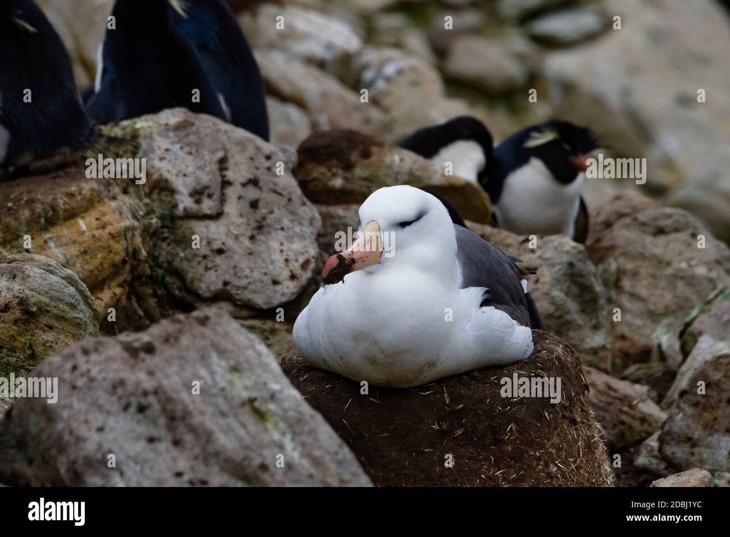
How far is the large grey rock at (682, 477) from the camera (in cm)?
571.5
